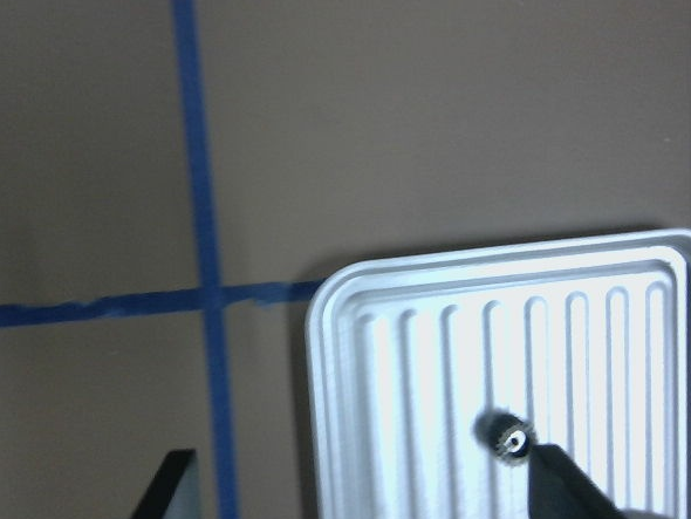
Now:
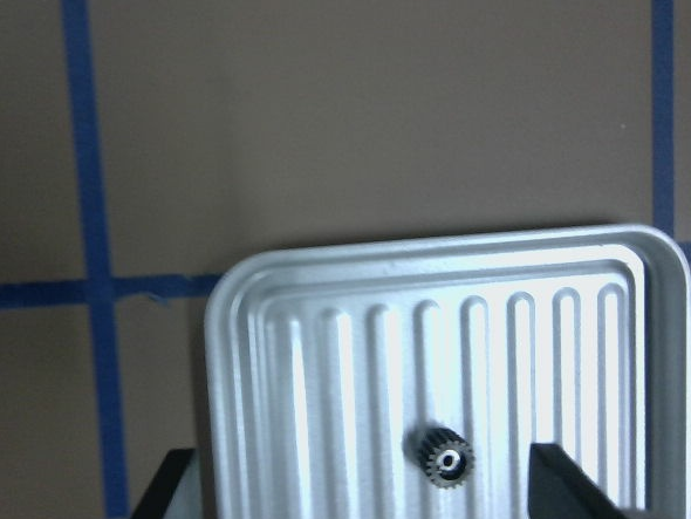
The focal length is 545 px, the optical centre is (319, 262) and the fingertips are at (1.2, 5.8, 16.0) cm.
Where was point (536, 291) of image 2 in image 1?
[590, 290]
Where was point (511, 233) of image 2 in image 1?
[566, 240]
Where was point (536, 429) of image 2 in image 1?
[590, 413]
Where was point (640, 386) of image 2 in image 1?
[682, 373]
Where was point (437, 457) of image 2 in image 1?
[504, 439]
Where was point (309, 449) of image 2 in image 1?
[393, 433]
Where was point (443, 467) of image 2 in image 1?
[510, 448]
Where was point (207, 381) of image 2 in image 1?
[308, 376]
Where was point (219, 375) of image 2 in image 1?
[317, 370]
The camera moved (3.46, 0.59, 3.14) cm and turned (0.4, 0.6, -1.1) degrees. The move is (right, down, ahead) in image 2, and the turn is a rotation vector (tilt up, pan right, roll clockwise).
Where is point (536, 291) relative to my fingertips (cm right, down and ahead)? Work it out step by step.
In image 1: (590, 290)
Lens distortion: small
With the camera's turn undone = (590, 290) rotated by (-0.4, -0.6, 1.1) degrees = (582, 299)
Parallax in x = 582 - 536 = 46 px
Pixels from centre = 582 - 319 = 263 px
Depth = (focal length * move right - pixels from centre * move ahead) / parallax = (545 * 3.46 - 263 * 3.14) / 46 = (1885.7 - 825.82) / 46 = 1059.88 / 46 = 23.0 cm
Right of the camera = (x - centre x) * depth / focal length = (536 - 319) * 23.0 / 545 = 9.2 cm
Down from the camera = (y - centre y) * depth / focal length = (291 - 262) * 23.0 / 545 = 1.2 cm
From the fingertips = (right, down, depth) - fingertips = (9.2, 1.2, 23.0) - (1.2, 5.8, 16.0) = (8.0, -4.6, 7.0) cm
Between the fingers? no
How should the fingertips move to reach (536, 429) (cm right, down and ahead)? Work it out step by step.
In image 1: (590, 413)
Lens distortion: small
With the camera's turn undone = (590, 413) rotated by (-0.4, -0.6, 1.1) degrees = (580, 421)
Parallax in x = 580 - 536 = 44 px
Pixels from centre = 580 - 319 = 261 px
Depth = (focal length * move right - pixels from centre * move ahead) / parallax = (545 * 3.46 - 261 * 3.14) / 44 = (1885.7 - 819.54) / 44 = 1066.16 / 44 = 24.2 cm
Right of the camera = (x - centre x) * depth / focal length = (536 - 319) * 24.2 / 545 = 9.6 cm
Down from the camera = (y - centre y) * depth / focal length = (429 - 262) * 24.2 / 545 = 7.4 cm
From the fingertips = (right, down, depth) - fingertips = (9.6, 7.4, 24.2) - (1.2, 5.8, 16.0) = (8.4, 1.6, 8.2) cm
Between the fingers? no
